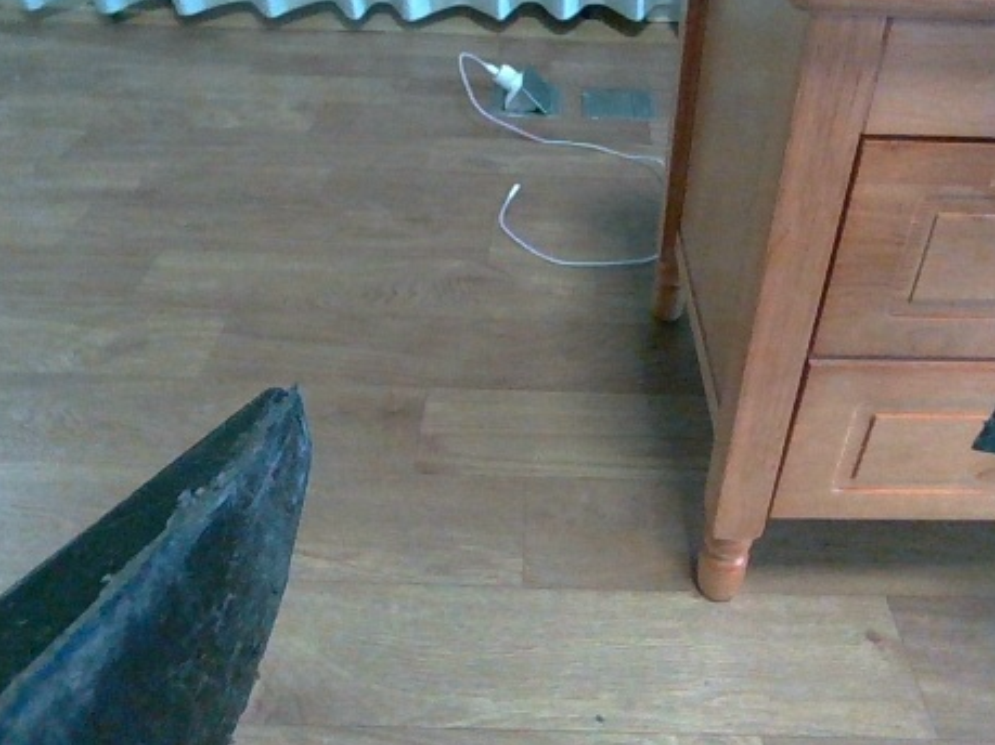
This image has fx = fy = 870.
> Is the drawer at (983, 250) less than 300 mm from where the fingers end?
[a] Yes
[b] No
[b] No
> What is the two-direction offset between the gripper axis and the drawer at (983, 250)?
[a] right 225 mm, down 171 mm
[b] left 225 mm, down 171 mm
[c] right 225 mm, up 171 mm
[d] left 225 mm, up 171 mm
[a] right 225 mm, down 171 mm
